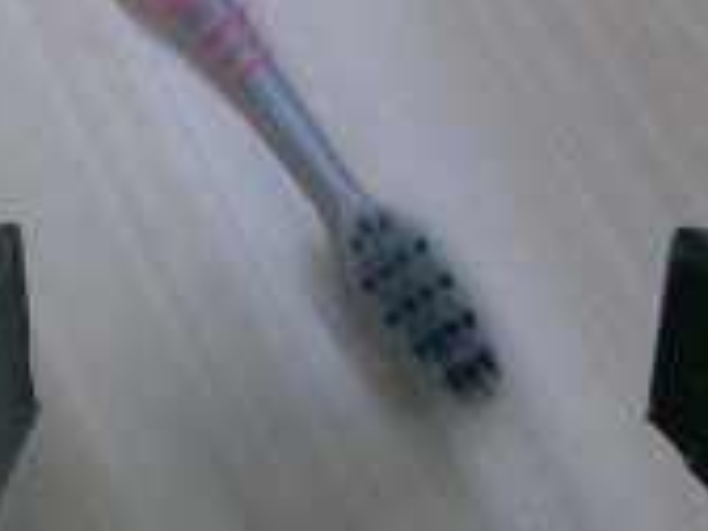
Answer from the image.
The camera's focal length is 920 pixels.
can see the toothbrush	YES
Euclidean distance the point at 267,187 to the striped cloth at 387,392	not in this picture
